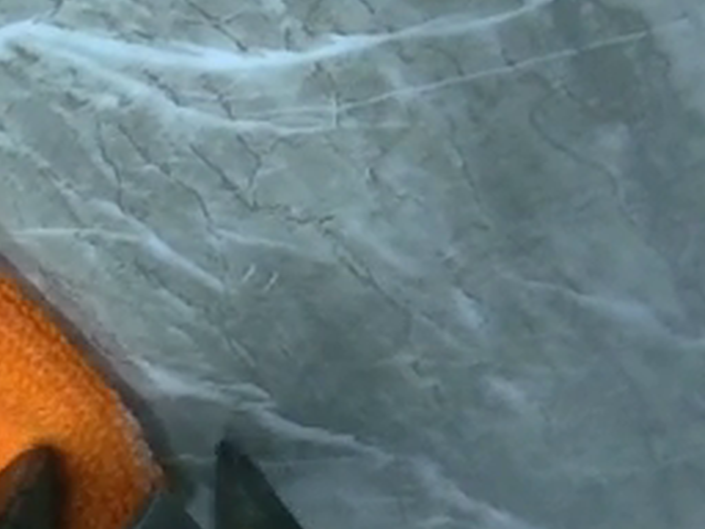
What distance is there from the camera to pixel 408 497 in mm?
147

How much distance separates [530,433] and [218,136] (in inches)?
2.13

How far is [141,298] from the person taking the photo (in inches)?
5.36

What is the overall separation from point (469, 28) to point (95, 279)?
5.4 centimetres

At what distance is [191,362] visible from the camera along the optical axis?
0.140m

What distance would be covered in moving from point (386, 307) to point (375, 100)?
0.085 ft

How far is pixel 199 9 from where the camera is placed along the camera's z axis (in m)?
0.119

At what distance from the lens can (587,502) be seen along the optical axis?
0.144m

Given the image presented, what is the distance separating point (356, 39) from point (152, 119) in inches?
0.98

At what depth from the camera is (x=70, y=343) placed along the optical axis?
140 millimetres

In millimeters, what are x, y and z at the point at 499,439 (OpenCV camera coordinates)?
(18, 22, 141)

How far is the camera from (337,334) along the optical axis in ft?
0.447

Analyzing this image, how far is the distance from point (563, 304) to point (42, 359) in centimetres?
6.5

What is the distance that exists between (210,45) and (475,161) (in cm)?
3.2

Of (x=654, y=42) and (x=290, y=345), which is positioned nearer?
(x=654, y=42)

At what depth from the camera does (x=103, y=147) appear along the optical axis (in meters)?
0.127

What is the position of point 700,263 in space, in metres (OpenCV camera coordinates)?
(0.038, 0.000, 0.128)

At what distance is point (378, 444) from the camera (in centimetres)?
14.3

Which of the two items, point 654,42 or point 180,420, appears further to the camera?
point 180,420

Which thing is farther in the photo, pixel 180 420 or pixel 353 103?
pixel 180 420

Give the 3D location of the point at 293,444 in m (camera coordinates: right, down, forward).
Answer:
(-0.008, 0.024, 0.145)
